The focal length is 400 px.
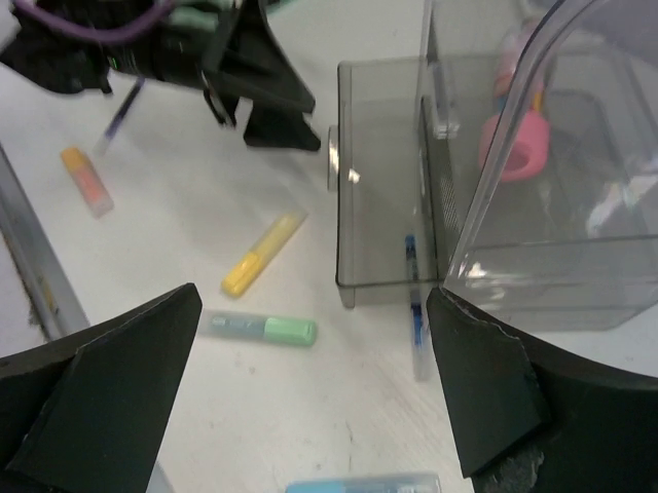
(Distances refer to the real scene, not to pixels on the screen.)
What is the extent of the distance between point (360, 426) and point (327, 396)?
0.121 ft

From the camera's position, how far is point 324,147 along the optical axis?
1.589 ft

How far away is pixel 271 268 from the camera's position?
414mm

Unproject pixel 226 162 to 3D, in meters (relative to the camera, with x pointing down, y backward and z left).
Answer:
(-0.109, -0.488, 0.125)

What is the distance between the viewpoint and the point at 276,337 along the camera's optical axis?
1.215ft

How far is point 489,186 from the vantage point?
0.178 m

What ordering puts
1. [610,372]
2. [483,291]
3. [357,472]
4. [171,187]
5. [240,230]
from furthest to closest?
1. [171,187]
2. [240,230]
3. [357,472]
4. [483,291]
5. [610,372]

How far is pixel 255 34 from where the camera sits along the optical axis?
30.4 centimetres

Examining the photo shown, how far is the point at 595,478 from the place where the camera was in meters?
0.062

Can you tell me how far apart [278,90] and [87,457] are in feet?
0.912

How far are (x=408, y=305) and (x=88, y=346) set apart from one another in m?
0.319

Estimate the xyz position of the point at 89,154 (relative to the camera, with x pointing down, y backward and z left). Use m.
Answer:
(-0.129, -0.522, 0.314)

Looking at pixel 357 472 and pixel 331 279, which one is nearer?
pixel 357 472

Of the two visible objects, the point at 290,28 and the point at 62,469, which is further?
the point at 290,28

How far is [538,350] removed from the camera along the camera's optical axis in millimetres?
88

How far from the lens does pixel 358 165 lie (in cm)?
46.2

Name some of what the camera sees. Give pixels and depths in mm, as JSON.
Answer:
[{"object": "blue pen", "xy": [413, 303], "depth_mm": 379}, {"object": "green highlighter", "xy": [262, 329], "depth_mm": 376}]

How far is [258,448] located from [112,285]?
0.233m
